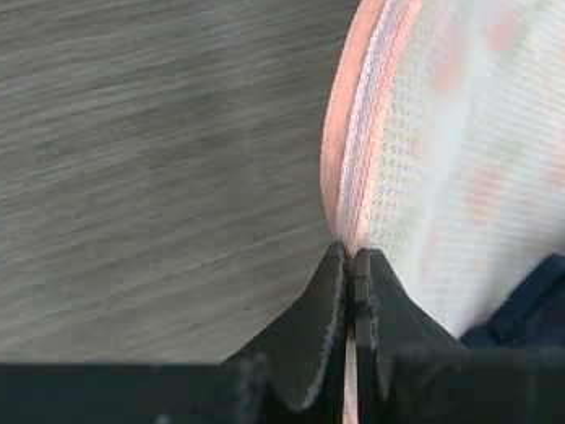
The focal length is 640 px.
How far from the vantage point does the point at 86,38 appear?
0.245 metres

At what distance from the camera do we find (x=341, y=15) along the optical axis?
0.255m

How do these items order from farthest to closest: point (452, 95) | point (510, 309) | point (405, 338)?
1. point (510, 309)
2. point (452, 95)
3. point (405, 338)

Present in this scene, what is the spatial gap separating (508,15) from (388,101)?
8.7cm

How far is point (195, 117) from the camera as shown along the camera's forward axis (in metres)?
0.248

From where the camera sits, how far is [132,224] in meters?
0.244

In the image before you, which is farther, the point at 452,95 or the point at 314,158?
the point at 314,158

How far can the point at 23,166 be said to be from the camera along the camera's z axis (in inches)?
9.49

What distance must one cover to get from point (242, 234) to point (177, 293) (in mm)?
32

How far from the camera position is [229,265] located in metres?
0.247

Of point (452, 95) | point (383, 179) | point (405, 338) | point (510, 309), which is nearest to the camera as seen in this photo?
point (405, 338)

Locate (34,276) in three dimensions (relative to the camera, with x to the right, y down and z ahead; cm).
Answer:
(-8.7, 2.3, 24.0)

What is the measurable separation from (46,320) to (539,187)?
0.617 ft

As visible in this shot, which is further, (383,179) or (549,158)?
(549,158)

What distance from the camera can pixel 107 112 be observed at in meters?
0.245

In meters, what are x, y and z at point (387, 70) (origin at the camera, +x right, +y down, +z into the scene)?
(0.027, -0.036, 0.160)

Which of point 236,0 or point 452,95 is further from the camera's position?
point 236,0

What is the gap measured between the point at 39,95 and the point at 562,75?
196mm

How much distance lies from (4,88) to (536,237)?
20.5cm

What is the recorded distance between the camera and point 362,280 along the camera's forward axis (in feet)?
0.399

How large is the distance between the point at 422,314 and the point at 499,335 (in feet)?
0.470

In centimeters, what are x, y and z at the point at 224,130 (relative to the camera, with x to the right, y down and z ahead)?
(-2.1, -3.1, 24.8)

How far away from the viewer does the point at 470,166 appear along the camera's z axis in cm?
21.8
